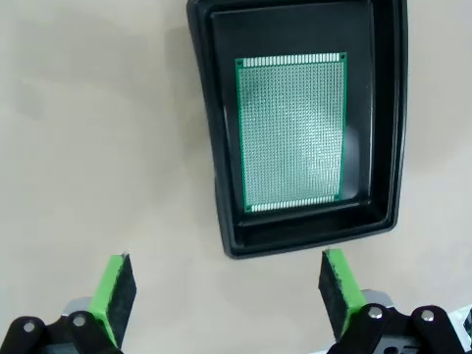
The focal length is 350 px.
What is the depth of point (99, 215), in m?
0.273
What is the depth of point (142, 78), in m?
0.235
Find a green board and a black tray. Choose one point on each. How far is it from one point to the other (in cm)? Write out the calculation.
Green board: pixel (290, 95), depth ≈ 24.5 cm
Black tray: pixel (354, 17), depth ≈ 22.5 cm
Gap in the image plane ≈ 7.0 cm
Depth gap = 24.5 − 22.5 = 2.0 cm
Straight-line distance = √(gap in the image plane² + depth gap²) = √(7.0² + 2.0²) = 7.3 cm
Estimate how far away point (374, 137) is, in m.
0.259
